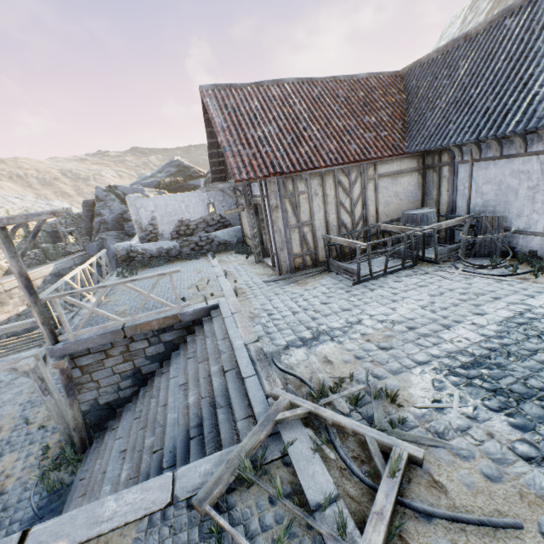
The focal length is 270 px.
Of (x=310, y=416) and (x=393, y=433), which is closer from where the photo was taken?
(x=393, y=433)

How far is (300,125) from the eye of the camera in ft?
27.7

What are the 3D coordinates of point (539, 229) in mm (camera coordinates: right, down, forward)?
(6227, -980, 6336)

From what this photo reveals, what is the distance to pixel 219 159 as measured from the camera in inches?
445

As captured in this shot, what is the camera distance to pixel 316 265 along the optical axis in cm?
845

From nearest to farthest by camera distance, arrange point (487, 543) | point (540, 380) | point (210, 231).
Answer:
1. point (487, 543)
2. point (540, 380)
3. point (210, 231)

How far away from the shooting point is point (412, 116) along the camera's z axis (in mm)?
8883

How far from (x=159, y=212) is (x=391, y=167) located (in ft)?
33.1

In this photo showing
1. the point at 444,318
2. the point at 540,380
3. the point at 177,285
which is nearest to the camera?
the point at 540,380

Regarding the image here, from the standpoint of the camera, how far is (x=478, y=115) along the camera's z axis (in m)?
6.56

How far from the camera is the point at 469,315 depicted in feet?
15.9

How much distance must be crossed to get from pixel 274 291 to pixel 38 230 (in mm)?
5648

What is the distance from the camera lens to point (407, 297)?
19.3 ft

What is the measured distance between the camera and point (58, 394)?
7.16 m

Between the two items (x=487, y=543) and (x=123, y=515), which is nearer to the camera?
(x=487, y=543)

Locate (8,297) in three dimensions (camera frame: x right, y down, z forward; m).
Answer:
(-13.86, 1.37, 14.33)

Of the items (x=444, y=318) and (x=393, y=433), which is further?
(x=444, y=318)

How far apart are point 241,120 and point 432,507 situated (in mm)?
9119

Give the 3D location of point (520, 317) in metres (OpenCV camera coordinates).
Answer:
(4.17, 0.76, 4.57)

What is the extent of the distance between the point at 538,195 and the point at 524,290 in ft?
8.24

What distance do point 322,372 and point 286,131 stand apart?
711 centimetres

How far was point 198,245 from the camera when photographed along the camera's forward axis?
1310cm

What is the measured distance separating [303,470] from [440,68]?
1142 cm
